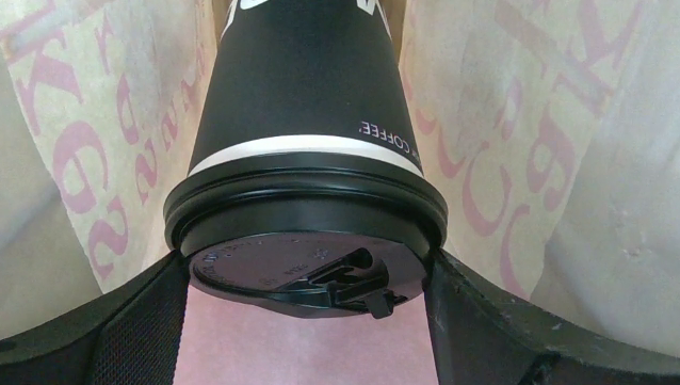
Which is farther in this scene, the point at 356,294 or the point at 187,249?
the point at 356,294

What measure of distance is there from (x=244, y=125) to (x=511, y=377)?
0.09 m

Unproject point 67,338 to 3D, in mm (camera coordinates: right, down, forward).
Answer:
(-47, 25, 75)

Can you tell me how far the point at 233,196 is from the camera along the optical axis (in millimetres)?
110

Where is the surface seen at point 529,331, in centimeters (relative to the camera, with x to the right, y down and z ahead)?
(3.4, 2.5, 8.4)

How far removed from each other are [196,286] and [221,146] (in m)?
0.04

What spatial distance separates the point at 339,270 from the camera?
0.13m

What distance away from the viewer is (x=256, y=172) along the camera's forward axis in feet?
0.36

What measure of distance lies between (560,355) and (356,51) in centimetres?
10.4

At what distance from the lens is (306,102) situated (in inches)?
4.93

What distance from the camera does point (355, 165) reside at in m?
0.11

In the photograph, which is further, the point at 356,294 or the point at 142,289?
the point at 356,294

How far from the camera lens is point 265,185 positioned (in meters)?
0.11

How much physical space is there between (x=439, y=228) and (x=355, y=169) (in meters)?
0.03

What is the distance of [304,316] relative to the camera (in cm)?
15.7

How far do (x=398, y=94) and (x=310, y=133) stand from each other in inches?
1.62

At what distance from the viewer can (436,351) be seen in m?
0.13

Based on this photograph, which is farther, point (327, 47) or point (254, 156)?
point (327, 47)

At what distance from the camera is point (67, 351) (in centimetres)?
6.8

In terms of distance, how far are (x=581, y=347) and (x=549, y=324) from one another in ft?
0.05

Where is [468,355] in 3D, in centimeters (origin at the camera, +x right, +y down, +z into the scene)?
(2.9, 3.7, 10.5)
